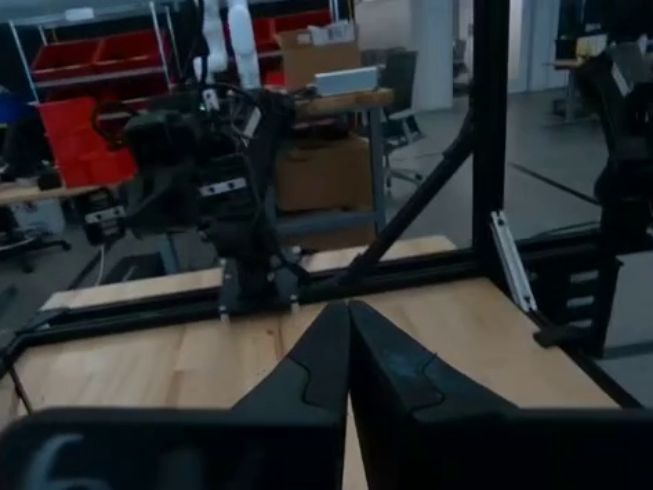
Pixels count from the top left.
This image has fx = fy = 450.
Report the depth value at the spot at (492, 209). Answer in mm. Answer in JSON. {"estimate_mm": 689}
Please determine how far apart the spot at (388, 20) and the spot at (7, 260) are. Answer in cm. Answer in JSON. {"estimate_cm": 392.1}
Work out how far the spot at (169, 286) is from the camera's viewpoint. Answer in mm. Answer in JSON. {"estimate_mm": 802}
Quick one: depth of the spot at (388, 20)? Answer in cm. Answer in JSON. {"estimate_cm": 439.5}
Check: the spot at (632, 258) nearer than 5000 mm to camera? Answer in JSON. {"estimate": true}
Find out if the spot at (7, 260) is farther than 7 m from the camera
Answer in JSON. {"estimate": false}
